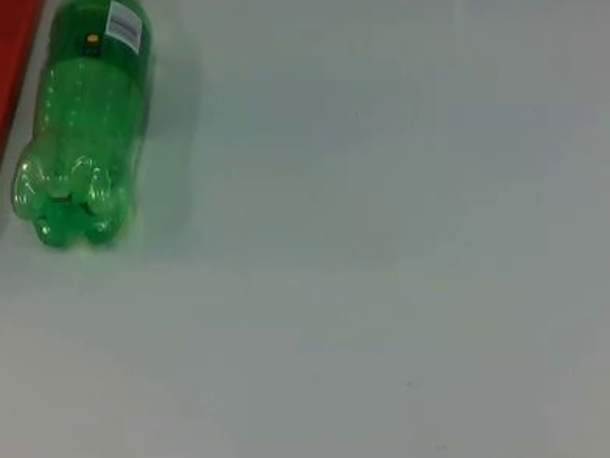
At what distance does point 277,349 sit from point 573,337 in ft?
0.475

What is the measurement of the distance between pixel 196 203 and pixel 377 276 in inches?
4.46

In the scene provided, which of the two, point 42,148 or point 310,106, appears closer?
point 42,148

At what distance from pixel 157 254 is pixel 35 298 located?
6.8 cm

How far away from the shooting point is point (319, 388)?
0.448 meters

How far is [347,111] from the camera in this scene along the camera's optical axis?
58.7 centimetres

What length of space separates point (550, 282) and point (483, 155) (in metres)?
0.099

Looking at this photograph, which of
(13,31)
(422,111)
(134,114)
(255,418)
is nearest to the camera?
(255,418)

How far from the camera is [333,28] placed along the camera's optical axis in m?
0.644

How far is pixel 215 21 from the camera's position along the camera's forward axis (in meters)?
0.653

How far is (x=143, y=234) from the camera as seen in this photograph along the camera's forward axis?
518 mm

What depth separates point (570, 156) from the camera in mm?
557

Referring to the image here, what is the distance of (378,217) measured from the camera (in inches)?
20.69

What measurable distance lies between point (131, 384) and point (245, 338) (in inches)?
2.37

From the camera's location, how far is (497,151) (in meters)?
0.561

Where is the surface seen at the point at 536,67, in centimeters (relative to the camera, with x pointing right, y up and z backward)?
(14.5, 10.1, -61.3)

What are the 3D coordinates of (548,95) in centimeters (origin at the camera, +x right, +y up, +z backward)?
(14.9, 8.1, -59.4)

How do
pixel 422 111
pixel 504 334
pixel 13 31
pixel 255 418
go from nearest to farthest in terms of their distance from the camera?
pixel 255 418 < pixel 504 334 < pixel 422 111 < pixel 13 31

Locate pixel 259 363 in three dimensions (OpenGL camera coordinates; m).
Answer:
(-0.022, -0.066, -0.459)

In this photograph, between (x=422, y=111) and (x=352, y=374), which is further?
(x=422, y=111)

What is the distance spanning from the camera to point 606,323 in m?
0.474

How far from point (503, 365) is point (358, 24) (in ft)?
0.933

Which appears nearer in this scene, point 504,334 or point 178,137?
point 504,334
